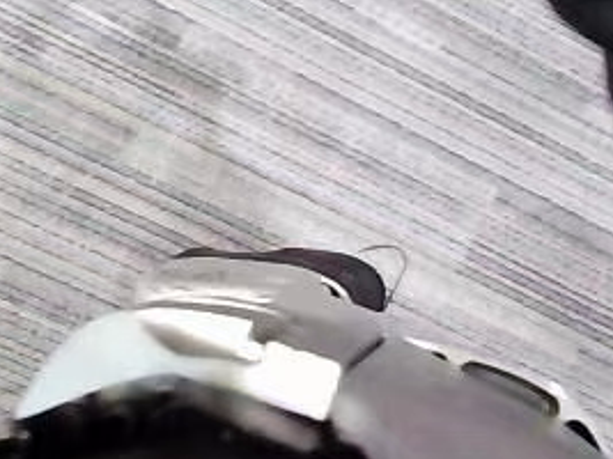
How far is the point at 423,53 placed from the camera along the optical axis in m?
0.578

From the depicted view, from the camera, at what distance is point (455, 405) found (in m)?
0.114

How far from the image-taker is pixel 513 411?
0.114 metres

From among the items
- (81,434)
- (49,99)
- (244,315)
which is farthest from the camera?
(49,99)

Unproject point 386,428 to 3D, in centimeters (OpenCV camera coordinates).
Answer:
(1.3, 3.0, 11.0)

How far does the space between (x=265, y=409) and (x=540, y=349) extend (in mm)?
528

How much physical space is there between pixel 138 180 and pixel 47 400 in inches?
15.87

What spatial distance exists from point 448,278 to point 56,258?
1.044 feet

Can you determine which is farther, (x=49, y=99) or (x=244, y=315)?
(x=49, y=99)

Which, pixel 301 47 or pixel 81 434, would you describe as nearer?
pixel 81 434

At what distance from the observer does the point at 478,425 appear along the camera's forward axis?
0.108m

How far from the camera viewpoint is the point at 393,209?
58.7cm

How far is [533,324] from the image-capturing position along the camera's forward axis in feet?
1.974

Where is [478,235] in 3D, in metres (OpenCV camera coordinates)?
(0.149, 0.004, 0.594)

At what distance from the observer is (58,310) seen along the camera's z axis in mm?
572

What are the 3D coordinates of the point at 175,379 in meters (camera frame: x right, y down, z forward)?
(-0.024, 0.028, 0.139)

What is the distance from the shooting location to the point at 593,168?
0.597 m

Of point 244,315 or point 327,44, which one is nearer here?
point 244,315

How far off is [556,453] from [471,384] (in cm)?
2.2

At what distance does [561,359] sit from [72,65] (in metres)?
0.476

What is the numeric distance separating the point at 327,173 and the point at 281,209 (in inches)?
1.92

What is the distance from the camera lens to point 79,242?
0.568 m

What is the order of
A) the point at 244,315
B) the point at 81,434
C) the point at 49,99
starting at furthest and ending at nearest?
1. the point at 49,99
2. the point at 244,315
3. the point at 81,434
